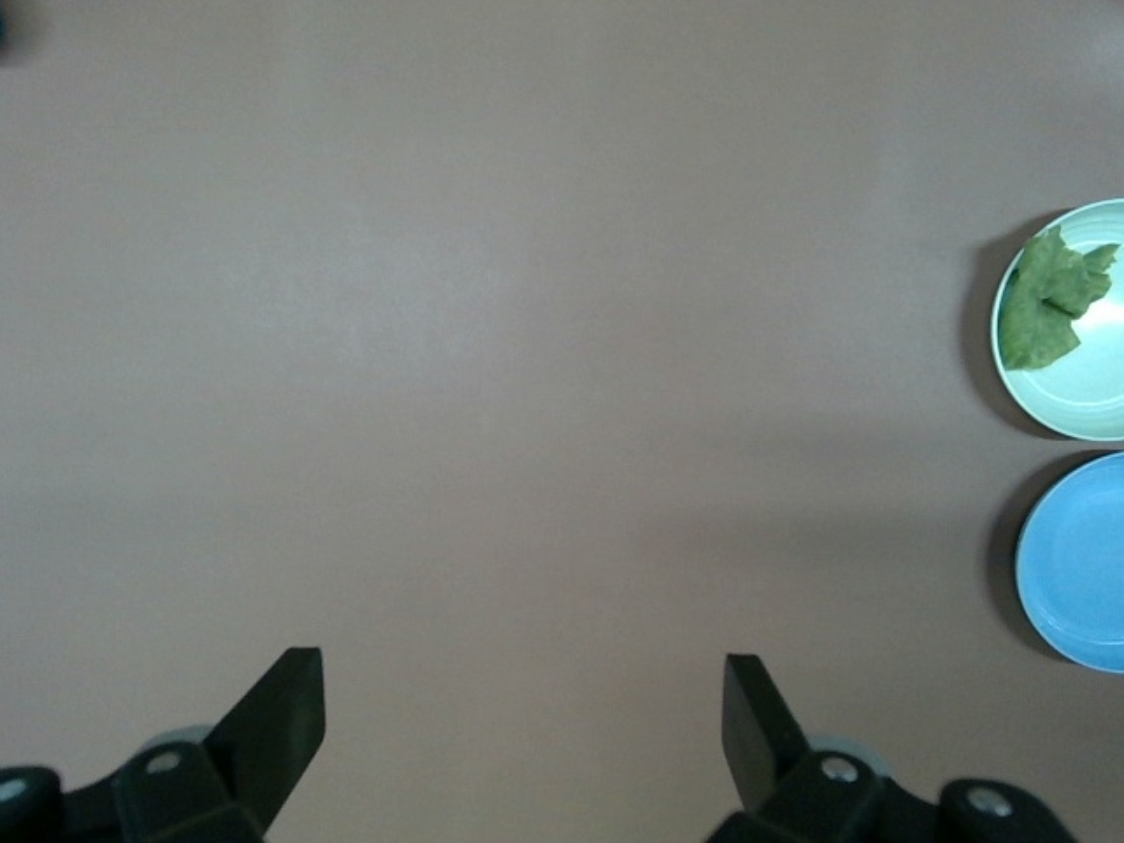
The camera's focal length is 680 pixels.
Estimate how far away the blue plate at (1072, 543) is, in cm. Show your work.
Physical size: about 16.1 cm
Edge pixels: (1070, 473), (1070, 657)
Apparent size = 657 - 473 = 184 px
Depth = focal length * physical size / apparent size = 680 * 16.1 / 184 = 59.5 cm
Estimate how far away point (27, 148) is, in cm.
60.3
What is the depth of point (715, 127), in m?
0.578
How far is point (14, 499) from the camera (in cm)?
63.7
